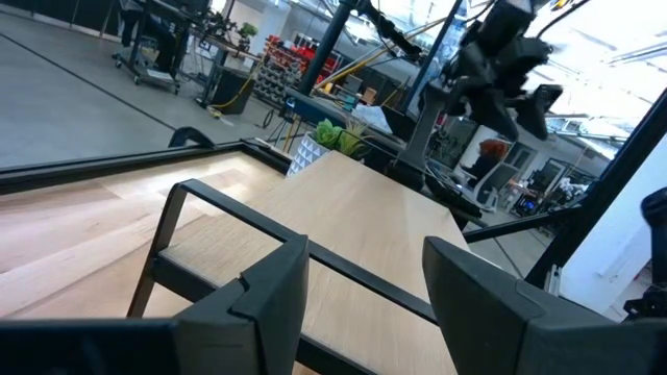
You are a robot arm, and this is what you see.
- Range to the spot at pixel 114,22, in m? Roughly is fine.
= 4.09
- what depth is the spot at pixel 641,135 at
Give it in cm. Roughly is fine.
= 61
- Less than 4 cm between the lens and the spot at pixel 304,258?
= no
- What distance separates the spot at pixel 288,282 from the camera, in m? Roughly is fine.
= 0.08
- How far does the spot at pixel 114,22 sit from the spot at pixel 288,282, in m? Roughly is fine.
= 5.27
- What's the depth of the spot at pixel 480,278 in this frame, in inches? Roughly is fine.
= 3
